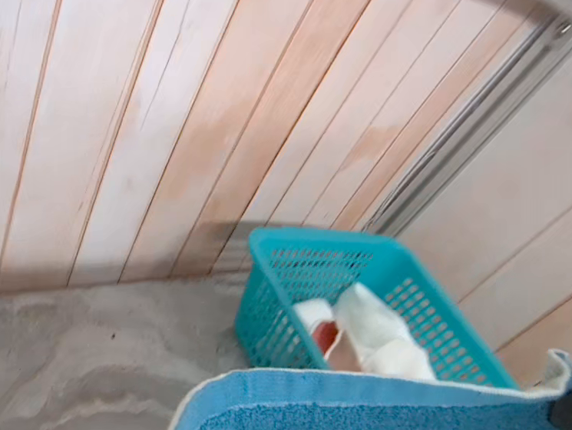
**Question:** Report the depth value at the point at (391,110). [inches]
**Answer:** 25.9 in

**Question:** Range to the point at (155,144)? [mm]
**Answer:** 453 mm

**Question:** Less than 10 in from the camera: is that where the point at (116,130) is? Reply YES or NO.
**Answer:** NO

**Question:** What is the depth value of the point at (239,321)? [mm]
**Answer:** 560 mm

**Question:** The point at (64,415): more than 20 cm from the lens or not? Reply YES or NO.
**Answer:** YES

